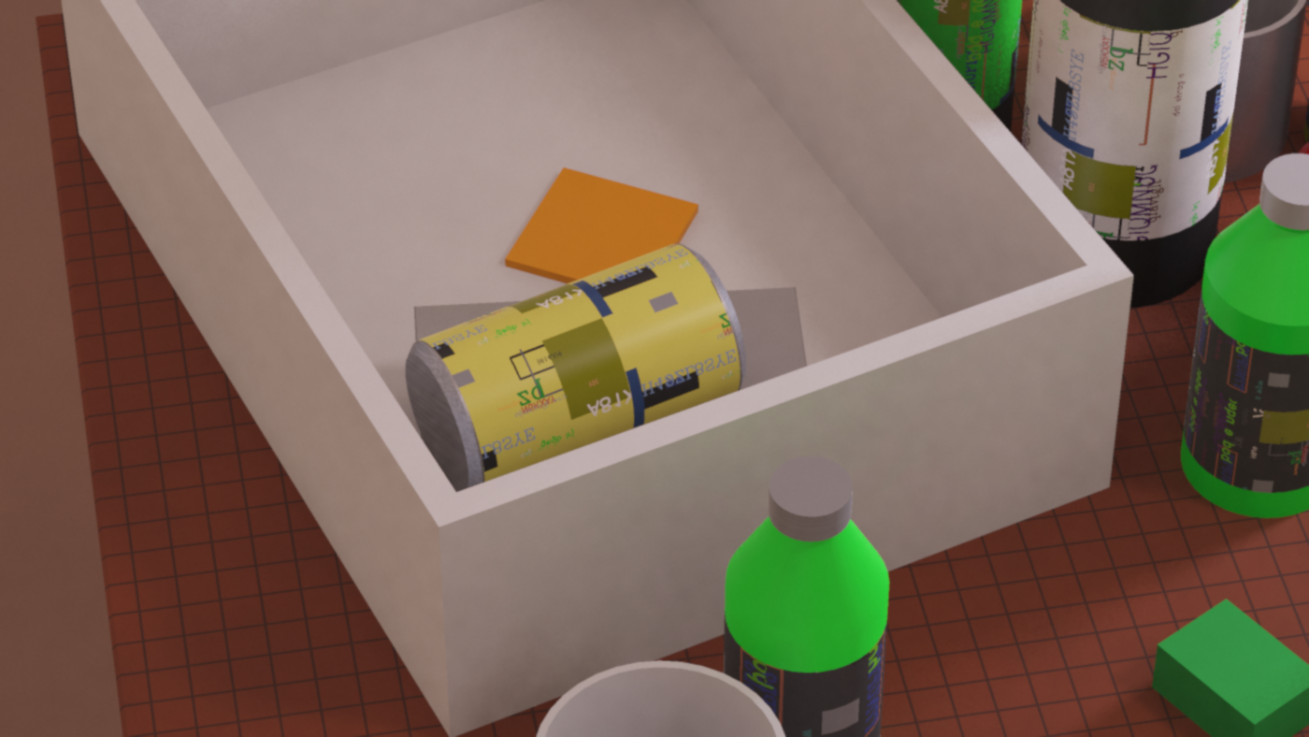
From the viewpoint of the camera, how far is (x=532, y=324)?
157.9 centimetres

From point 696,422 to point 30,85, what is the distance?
158.6cm

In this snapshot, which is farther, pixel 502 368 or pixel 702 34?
pixel 702 34

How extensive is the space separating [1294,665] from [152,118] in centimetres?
52.3

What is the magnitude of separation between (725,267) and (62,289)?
1192 millimetres

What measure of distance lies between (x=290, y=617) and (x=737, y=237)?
0.287m

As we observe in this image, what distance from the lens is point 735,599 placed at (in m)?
1.477

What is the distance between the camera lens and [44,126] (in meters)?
2.997

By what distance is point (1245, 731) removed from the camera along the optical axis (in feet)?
5.123

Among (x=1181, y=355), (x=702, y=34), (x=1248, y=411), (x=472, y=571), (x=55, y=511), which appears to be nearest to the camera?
(x=472, y=571)

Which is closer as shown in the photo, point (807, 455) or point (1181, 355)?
point (807, 455)

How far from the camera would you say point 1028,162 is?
1643mm

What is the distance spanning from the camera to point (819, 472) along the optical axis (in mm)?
1456

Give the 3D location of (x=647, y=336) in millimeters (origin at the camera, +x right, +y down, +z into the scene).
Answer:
(-3, -13, 1583)

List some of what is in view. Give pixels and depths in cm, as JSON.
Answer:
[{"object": "tile", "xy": [596, 227], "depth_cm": 178.1}]

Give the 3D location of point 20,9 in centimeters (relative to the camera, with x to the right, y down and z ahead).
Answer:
(-48.3, -27.3, 309.4)

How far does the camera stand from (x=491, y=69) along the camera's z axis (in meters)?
1.864

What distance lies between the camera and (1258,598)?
1.635m
